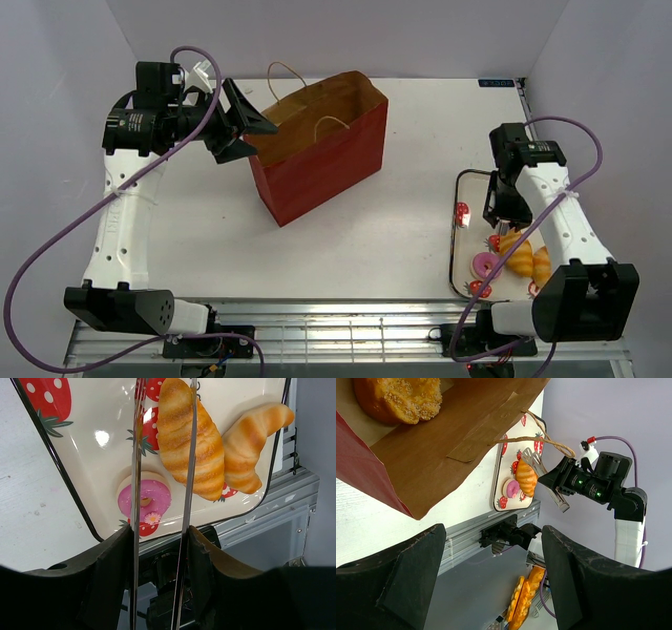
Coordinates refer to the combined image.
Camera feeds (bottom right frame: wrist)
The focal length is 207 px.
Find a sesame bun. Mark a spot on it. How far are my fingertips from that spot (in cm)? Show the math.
Where the fingertips would meet: pixel (492, 529), depth ≈ 14.9 cm
Sesame bun: pixel (399, 399), depth ≈ 30.8 cm
Forward = object depth - fingertip depth = 30.8 - 14.9 = 15.9 cm
Right of the fingertips ≈ -14.7 cm
Down from the fingertips ≈ -17.8 cm
Total distance = √(forward² + right² + down²) = √(15.9² + (-14.7)² + (-17.8)²) = 28.0 cm
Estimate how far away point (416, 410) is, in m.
0.335
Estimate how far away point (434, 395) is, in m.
0.348
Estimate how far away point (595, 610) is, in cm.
6.6
